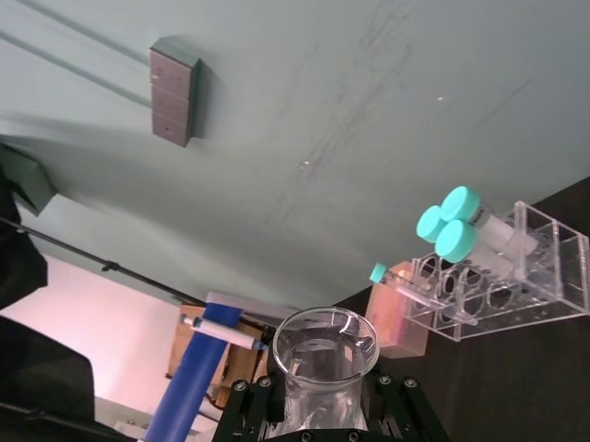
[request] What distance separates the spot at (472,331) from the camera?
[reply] Estimated at 40.0 centimeters.
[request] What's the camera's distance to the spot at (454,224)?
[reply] Approximately 30.3 centimeters.
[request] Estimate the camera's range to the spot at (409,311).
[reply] About 46.8 centimeters.
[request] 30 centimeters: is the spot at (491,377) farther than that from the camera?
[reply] yes
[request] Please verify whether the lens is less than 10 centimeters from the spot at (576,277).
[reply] no
